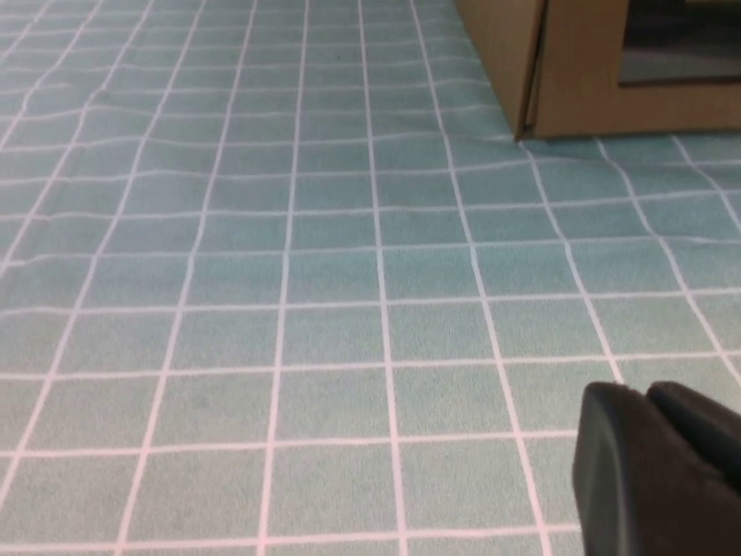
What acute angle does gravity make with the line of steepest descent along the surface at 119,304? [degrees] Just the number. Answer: 90
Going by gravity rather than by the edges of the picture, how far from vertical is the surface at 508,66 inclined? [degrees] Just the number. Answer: 0
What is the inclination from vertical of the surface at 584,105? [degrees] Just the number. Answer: 4
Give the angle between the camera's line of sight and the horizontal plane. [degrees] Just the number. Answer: 40
